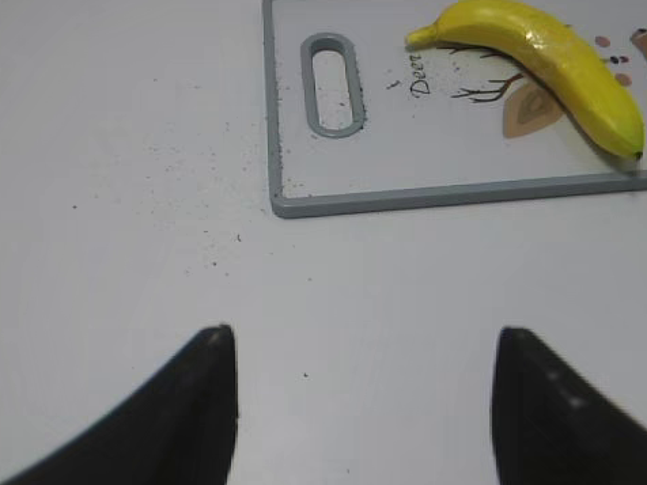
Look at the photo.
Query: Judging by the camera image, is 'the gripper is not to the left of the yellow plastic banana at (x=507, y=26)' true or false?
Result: false
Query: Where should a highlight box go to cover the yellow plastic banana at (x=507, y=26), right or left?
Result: right
